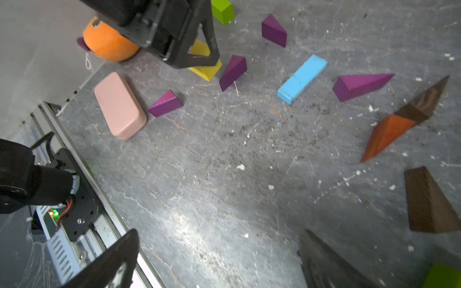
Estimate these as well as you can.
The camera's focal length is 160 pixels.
Lengthwise, the blue bar comes in at around nine centimetres.
The pink case has a width of seven centimetres.
The width of the blue bar is three centimetres.
The camera sees the blue bar at a depth of twenty-seven centimetres.
